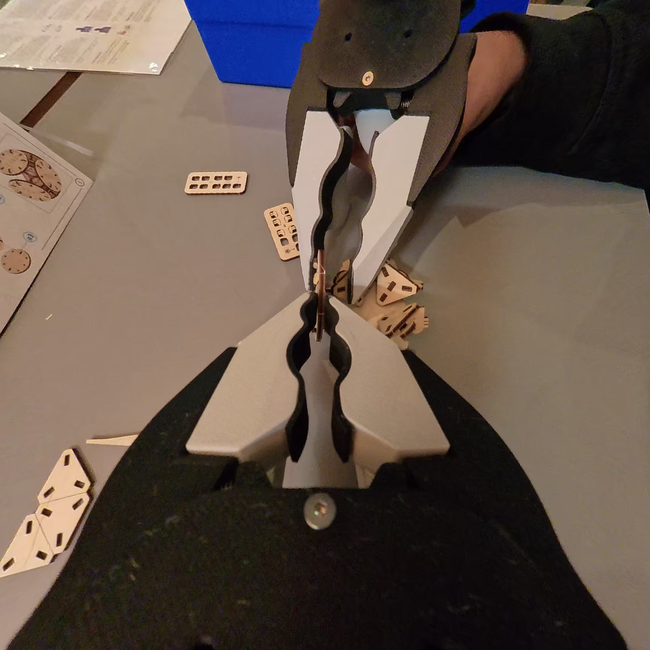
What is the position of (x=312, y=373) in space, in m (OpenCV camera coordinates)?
(-0.008, 0.033, 0.182)

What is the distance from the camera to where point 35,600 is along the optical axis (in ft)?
0.469

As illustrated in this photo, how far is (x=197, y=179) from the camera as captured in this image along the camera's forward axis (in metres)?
0.248

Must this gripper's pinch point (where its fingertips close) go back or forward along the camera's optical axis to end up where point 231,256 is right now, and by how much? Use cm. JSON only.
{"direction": "forward", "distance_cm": 6.5}

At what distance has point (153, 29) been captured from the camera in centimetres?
34.4

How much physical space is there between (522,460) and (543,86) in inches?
9.48

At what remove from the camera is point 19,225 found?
0.209 meters

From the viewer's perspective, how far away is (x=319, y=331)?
15.0cm

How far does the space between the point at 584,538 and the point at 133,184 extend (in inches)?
16.07

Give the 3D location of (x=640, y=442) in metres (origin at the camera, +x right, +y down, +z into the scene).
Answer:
(0.183, 0.069, 0.159)

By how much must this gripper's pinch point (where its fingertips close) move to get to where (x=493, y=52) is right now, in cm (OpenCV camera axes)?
(10.2, -15.0, 1.1)

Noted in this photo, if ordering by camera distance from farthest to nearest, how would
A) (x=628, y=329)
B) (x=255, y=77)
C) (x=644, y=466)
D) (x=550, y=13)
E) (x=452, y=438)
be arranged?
(x=550, y=13)
(x=255, y=77)
(x=628, y=329)
(x=644, y=466)
(x=452, y=438)

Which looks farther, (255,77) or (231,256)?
(255,77)

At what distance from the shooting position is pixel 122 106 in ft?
0.957

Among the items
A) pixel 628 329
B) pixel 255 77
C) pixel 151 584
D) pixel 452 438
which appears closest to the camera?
pixel 151 584

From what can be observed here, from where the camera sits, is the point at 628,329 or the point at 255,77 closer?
the point at 628,329

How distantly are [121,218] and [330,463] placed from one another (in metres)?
0.261

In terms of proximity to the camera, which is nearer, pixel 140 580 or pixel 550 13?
pixel 140 580

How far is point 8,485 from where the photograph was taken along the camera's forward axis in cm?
16.3

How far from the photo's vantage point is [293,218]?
226mm

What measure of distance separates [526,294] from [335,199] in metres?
0.151

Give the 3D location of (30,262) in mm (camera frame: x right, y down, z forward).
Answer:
(-231, -49, 214)

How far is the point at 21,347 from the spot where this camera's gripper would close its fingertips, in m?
0.224

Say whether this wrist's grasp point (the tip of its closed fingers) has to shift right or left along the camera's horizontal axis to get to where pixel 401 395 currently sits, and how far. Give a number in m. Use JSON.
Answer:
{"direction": "right", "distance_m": 0.022}

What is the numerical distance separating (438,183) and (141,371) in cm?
27.7

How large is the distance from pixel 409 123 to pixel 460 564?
16.6 cm

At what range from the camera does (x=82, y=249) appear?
0.740 ft
